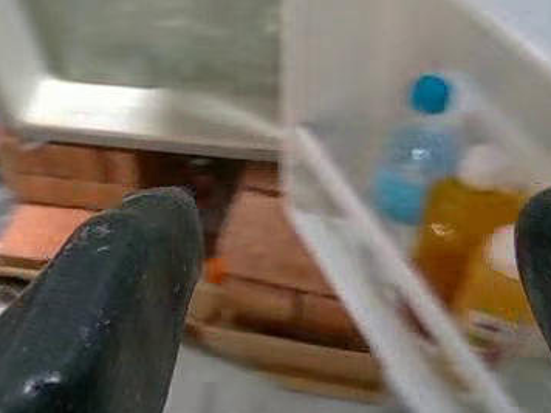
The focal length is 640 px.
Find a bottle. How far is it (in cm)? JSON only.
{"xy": [477, 200], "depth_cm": 40.3}
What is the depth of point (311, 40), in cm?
46.9
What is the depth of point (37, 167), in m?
0.87
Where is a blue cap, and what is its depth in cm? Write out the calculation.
Pixel: (432, 92)
Opposite edges: (410, 94), (449, 94)
Size in pixels = 449 - 410 = 39 px
True size ≈ 2.6 cm
Depth = focal length × true size / size in pixels = 640 × 2.6 / 39 = 42.7 cm
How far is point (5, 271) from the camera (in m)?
0.85
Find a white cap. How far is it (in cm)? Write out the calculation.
Pixel: (486, 167)
Opposite edges: (458, 166), (513, 166)
Size in pixels = 513 - 458 = 55 px
True size ≈ 3.6 cm
Depth = focal length × true size / size in pixels = 640 × 3.6 / 55 = 41.9 cm
